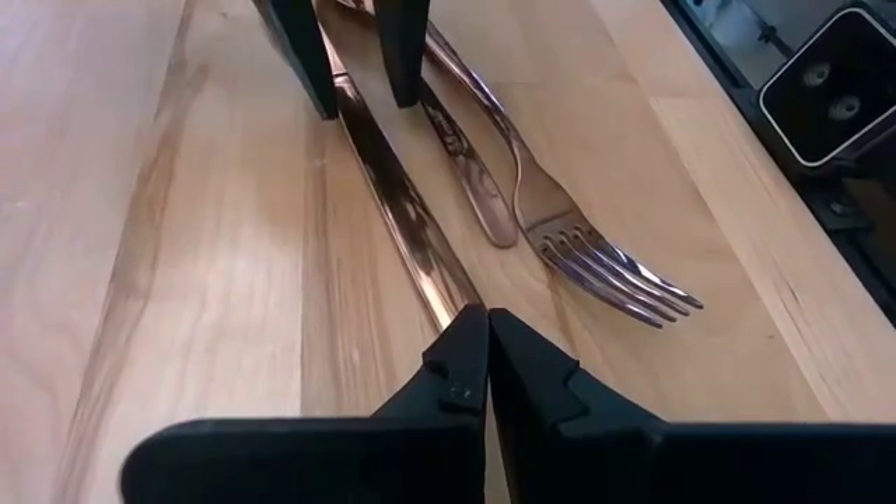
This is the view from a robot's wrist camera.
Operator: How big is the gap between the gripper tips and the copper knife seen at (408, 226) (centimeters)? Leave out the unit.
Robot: 4.5
